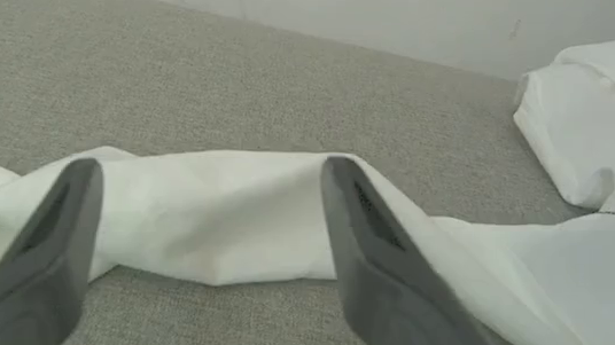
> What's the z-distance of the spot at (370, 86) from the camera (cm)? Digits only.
34.8
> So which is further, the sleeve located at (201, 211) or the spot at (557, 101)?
spot at (557, 101)
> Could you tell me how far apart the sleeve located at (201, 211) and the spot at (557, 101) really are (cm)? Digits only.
21.6
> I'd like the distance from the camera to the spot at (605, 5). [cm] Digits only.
52.9
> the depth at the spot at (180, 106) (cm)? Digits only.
28.4
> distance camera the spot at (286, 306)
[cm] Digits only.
20.7
